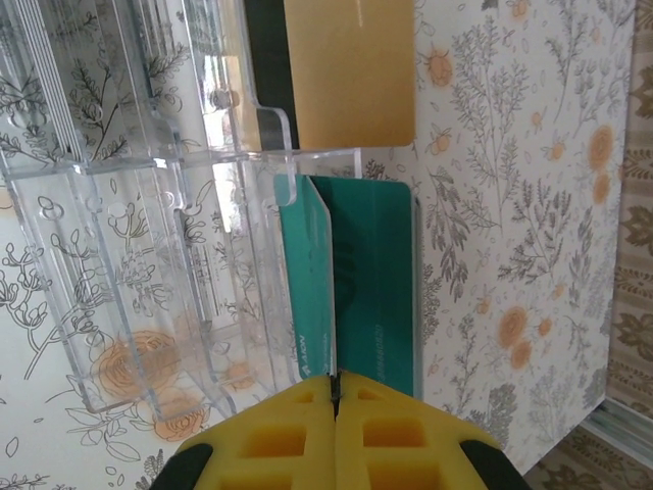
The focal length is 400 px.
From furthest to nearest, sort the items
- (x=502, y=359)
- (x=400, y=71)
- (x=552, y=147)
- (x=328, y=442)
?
(x=502, y=359)
(x=552, y=147)
(x=400, y=71)
(x=328, y=442)

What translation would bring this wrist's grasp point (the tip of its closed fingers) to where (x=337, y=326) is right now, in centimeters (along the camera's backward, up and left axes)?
(-4.1, 0.8, -0.1)

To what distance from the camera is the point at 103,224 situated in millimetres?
175

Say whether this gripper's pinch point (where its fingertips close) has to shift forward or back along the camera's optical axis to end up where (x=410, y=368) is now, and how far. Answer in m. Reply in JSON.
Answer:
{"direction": "forward", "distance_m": 0.026}

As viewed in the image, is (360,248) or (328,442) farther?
(360,248)

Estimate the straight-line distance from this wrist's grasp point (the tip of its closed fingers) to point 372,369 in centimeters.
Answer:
3.9

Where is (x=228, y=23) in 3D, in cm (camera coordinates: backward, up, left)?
(-11.0, 6.2, 2.8)

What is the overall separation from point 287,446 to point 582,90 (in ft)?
1.210

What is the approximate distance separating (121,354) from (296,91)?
0.514 feet

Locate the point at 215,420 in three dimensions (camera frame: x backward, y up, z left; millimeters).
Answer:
(-229, -101, 66)

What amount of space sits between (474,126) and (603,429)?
0.502m

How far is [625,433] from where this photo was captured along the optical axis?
1.694 feet

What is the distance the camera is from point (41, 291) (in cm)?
17.0

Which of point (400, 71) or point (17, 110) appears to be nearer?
point (400, 71)

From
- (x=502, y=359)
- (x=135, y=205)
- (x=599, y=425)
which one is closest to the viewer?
(x=135, y=205)

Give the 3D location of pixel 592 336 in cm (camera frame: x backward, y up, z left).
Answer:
(-44.5, -10.3, -29.7)

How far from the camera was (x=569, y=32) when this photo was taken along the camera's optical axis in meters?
0.298

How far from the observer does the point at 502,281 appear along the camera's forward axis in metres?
0.334

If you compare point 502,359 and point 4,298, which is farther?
point 502,359

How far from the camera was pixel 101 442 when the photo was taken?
19.9cm

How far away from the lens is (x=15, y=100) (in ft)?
0.491

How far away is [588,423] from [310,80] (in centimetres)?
64.4

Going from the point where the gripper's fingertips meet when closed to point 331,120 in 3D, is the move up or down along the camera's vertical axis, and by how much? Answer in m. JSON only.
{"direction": "up", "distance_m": 0.070}

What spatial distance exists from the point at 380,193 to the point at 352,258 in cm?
2.3

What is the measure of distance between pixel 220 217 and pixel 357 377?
0.135 m

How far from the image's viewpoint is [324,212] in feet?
0.381

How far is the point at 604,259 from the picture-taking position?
16.30 inches
